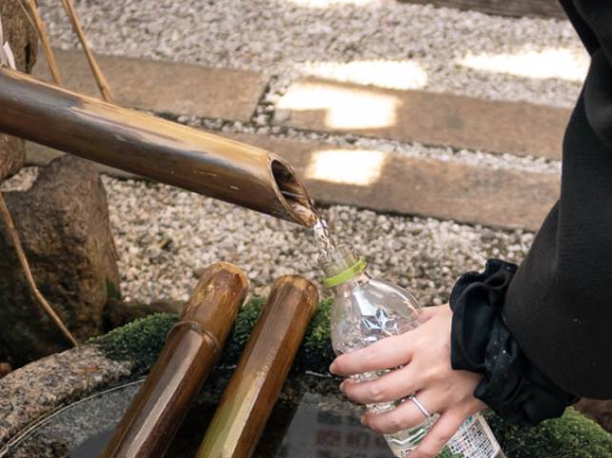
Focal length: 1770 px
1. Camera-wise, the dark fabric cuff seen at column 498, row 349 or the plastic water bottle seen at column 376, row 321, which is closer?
It's the dark fabric cuff.
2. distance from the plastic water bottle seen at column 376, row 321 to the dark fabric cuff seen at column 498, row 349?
Around 18.1 centimeters, point to point.
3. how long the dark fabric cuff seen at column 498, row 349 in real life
Around 9.7 centimeters long.
